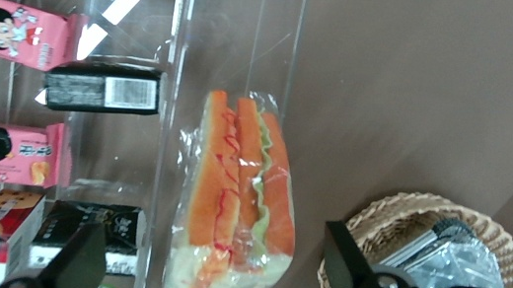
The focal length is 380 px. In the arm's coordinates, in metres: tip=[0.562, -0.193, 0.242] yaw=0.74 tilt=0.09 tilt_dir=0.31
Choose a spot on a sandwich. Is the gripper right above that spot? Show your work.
Sandwich: at (236, 198)
Going straight down, the gripper lands at: (217, 212)
Error right in the image ≈ 0.008 m
Error up in the image ≈ 0.002 m
Image right, in the arm's axes = (cos(yaw), sin(yaw)) = (cos(0.74), sin(0.74)) = (0.738, 0.674)
Image up, in the arm's axes = (-sin(yaw), cos(yaw)) = (-0.674, 0.738)
Move = error right * image right + error up * image up = 0.008 * (0.738, 0.674) + 0.002 * (-0.674, 0.738) = (0.005, 0.007) m
Target = tip + move = (0.562, -0.193) + (0.005, 0.007) = (0.567, -0.186) m
Length of the move = sqrt(0.005^2 + 0.007^2) = 0.009 m
Lined up (within 0.02 m)? 0.009 < 0.02, so yes
